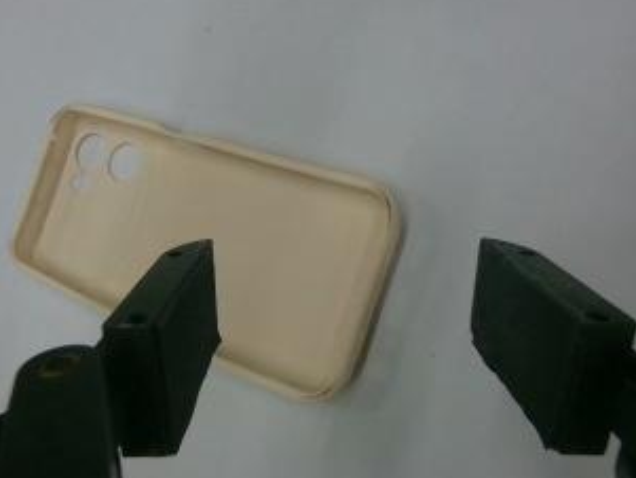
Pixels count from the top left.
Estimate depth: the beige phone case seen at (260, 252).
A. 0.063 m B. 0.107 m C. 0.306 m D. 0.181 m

D.

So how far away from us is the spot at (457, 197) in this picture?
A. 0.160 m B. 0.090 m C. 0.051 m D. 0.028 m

A.

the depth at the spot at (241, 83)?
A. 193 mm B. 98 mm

A.

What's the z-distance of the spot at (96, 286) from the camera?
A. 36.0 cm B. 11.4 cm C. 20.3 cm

C.

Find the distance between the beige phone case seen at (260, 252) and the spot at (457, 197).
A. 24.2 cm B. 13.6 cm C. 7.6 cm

C.

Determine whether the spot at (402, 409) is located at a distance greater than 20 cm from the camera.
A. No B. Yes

A.

